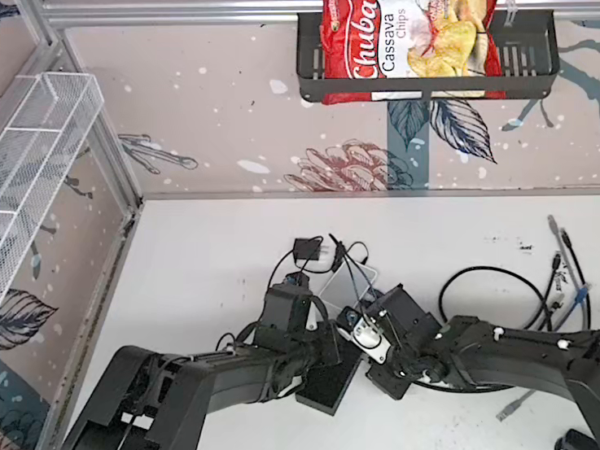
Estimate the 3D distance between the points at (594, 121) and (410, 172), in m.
0.384
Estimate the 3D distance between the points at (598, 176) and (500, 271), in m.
0.356
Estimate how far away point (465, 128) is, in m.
1.192
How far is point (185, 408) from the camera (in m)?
0.500
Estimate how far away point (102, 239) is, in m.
1.197
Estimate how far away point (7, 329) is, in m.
0.893
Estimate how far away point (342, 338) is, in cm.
89.6
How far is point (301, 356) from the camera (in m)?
0.831
